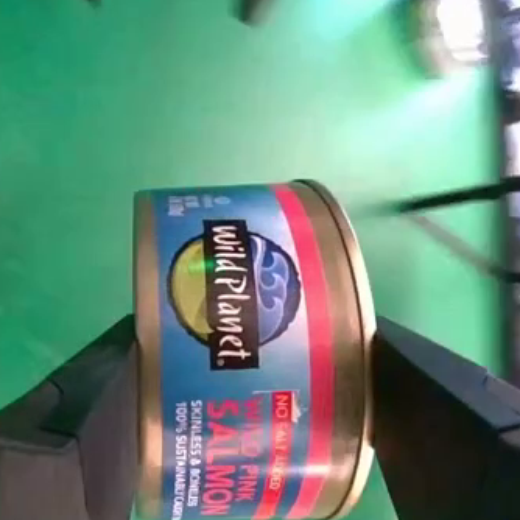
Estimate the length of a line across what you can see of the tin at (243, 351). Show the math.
Actual size ≈ 4.0 cm
Edge pixels: (140, 353), (365, 350)
Size in pixels = √((365 − 140)² + (353 − 350)²) = 225 px
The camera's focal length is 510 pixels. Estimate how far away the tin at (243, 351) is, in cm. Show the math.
Distance = focal length × actual size ÷ size in pixels = 510 × 4.0 ÷ 225 = 9.1 cm
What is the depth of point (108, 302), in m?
0.19
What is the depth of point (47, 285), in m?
0.17
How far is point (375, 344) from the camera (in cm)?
9.0
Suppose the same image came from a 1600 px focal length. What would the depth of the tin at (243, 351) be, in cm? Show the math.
Distance = focal length × actual size ÷ size in pixels = 1600 × 4.0 ÷ 225 = 28.4 cm
